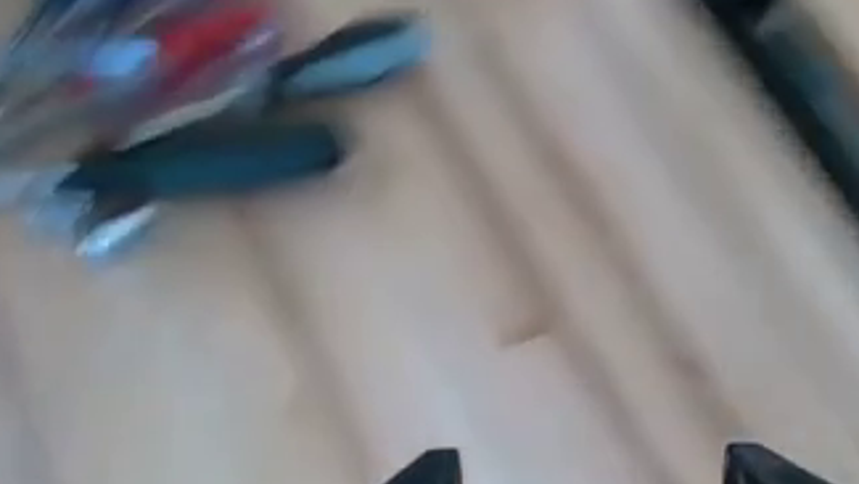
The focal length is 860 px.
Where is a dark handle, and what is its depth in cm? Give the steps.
Pixel: (207, 162)
Edges: (76, 168), (345, 150)
Size in pixels = √((345 - 76)² + (168 - 150)²) = 270 px
Actual size ≈ 10.9 cm
Distance from the camera = focal length · actual size / size in pixels = 860 · 10.9 / 270 = 34.7 cm
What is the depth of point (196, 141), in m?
0.359
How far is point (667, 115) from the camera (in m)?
0.479
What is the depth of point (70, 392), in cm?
32.2
